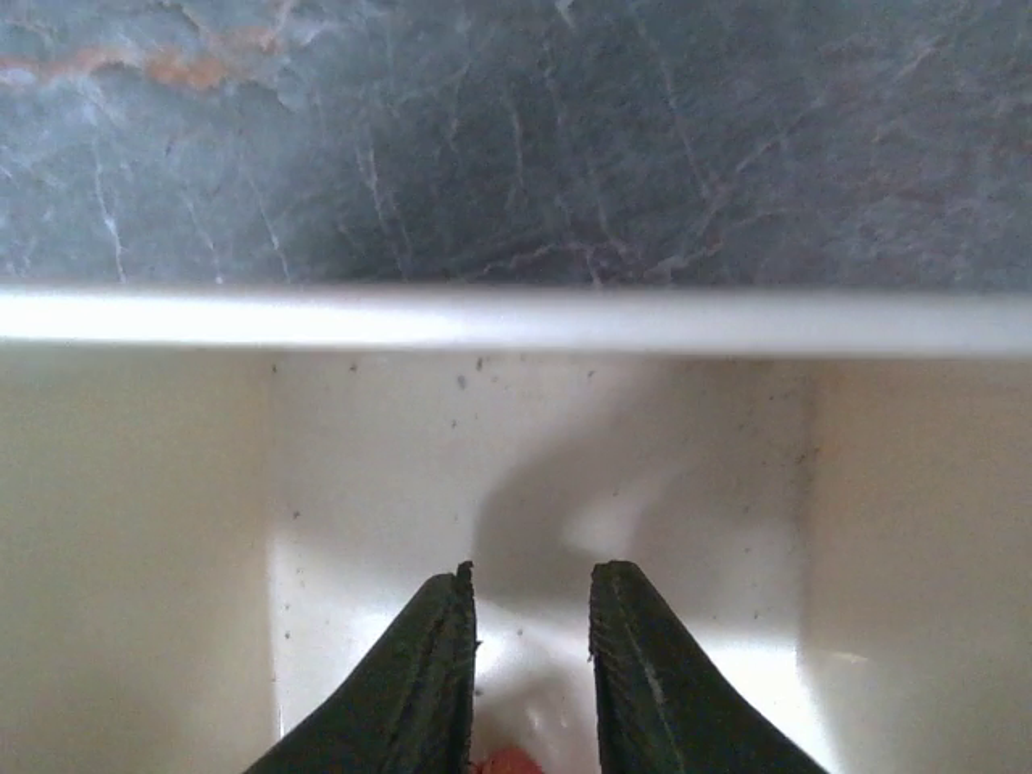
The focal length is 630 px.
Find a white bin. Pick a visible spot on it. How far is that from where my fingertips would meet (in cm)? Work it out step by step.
Where the fingertips would meet: at (517, 600), depth ≈ 9.6 cm
White bin: at (223, 516), depth ≈ 9.5 cm
Forward = object depth − fingertip depth = 9.5 − 9.6 = -0.1 cm
Right of the fingertips ≈ -4.5 cm
Down from the fingertips ≈ -1.3 cm
Total distance = √(forward² + right² + down²) = √((-0.1)² + (-4.5)² + (-1.3)²) = 4.7 cm
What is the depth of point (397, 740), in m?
0.051
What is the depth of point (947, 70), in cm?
9.6
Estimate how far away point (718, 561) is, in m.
0.103
